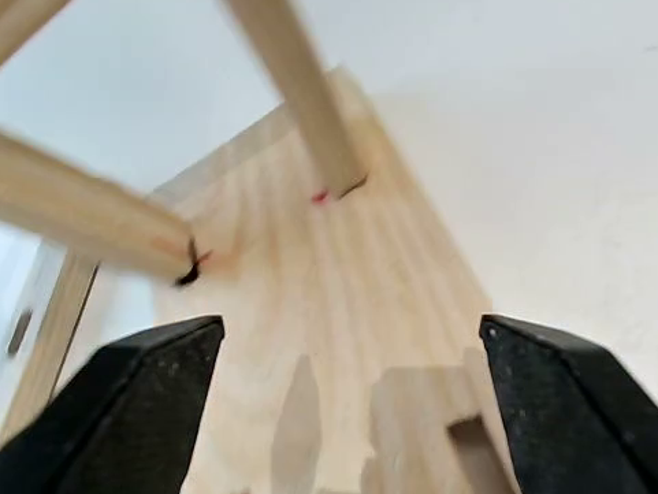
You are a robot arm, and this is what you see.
farthest of the spot at pixel [417, 337] and the seat board at [370, 257]:
the seat board at [370, 257]
farthest of the spot at pixel [285, 356] and the spot at pixel [155, 348]:
the spot at pixel [285, 356]
farthest of the spot at pixel [393, 256] and the spot at pixel [89, 383]:
the spot at pixel [393, 256]
farthest of the spot at pixel [129, 413] and the spot at pixel [312, 468]:
the spot at pixel [312, 468]
est. distance the seat board at [370, 257] to the spot at pixel [129, 413]:
0.113 m
the spot at pixel [285, 356] → the spot at pixel [393, 256] length:
0.056 m
the spot at pixel [155, 348]–the spot at pixel [89, 383] distance:
0.012 m
